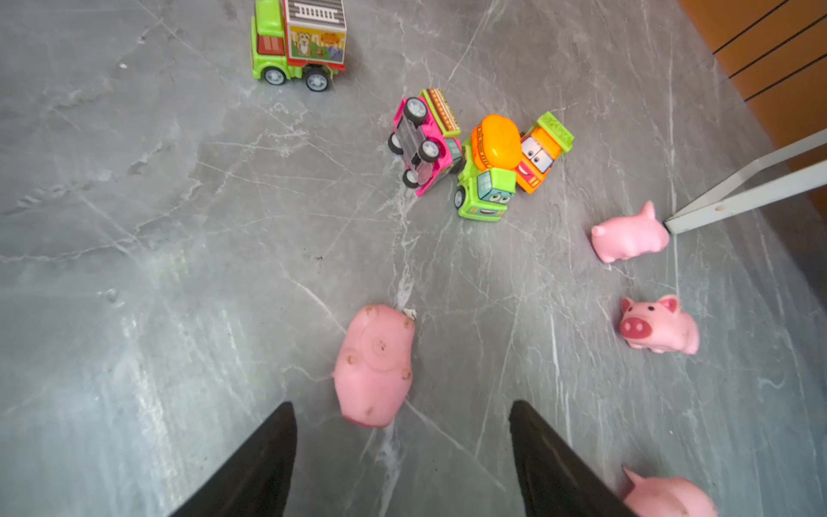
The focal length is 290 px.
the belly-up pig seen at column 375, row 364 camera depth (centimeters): 11.2
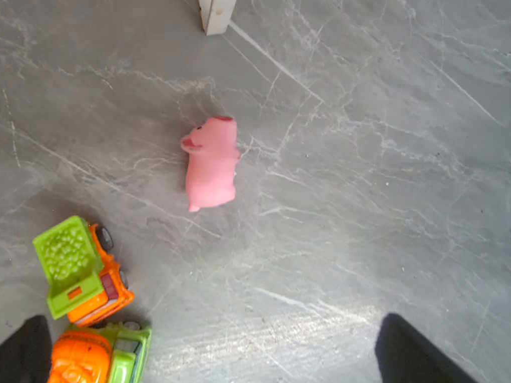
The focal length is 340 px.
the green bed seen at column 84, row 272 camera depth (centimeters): 16.2
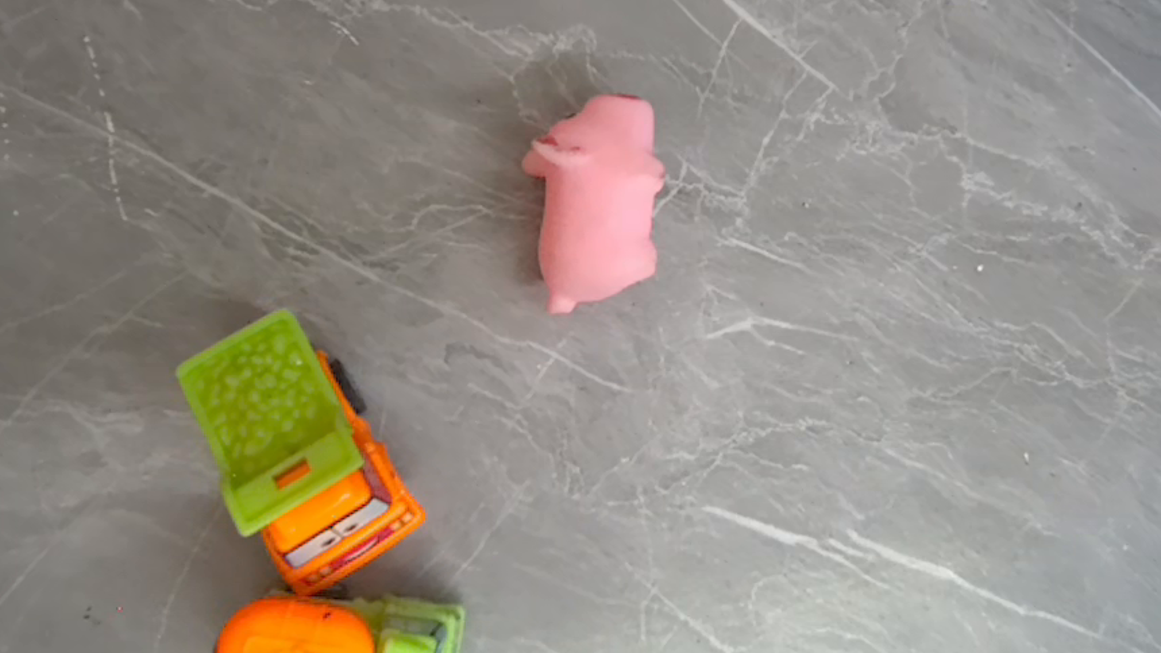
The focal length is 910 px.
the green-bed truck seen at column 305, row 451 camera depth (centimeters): 18.0
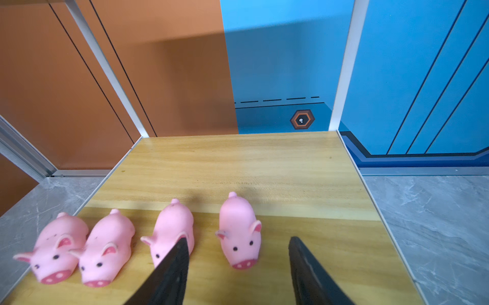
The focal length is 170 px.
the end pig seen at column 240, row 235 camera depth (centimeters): 11.7
